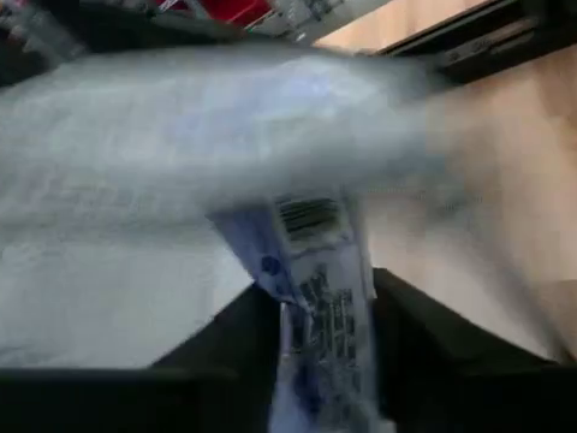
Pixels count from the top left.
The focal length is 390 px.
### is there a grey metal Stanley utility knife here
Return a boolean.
false

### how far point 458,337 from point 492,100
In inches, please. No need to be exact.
12

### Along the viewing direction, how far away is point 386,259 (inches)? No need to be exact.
12

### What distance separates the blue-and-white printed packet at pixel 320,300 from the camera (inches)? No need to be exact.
3

